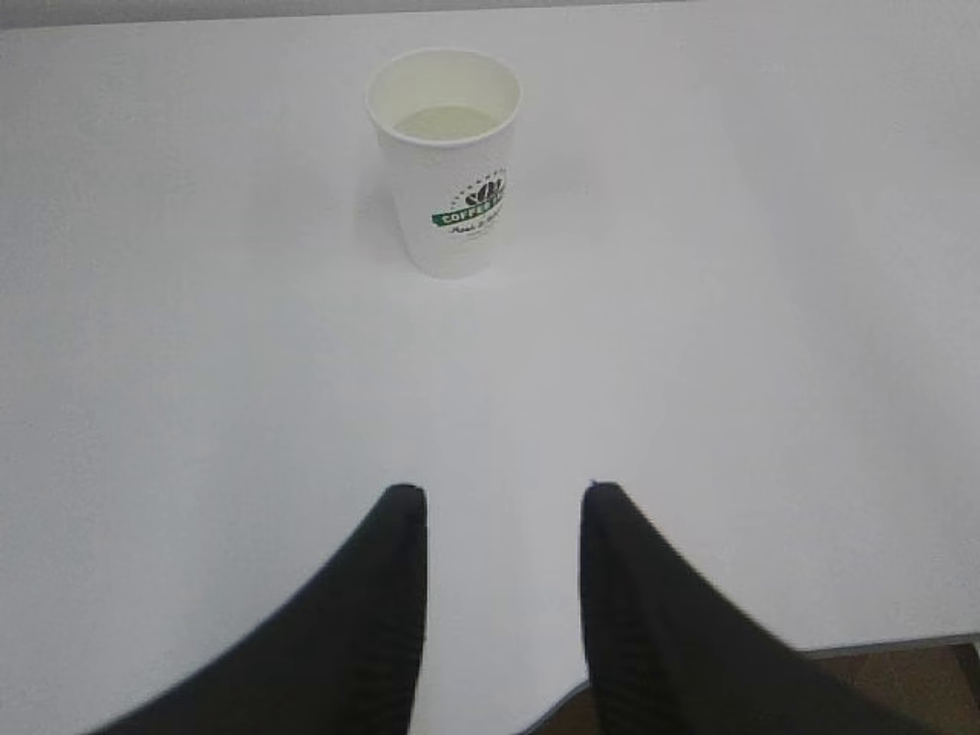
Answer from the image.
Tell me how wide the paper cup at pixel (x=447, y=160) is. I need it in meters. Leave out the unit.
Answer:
0.068
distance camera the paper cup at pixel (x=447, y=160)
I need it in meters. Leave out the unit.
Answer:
0.394
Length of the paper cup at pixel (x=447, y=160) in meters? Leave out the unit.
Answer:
0.133
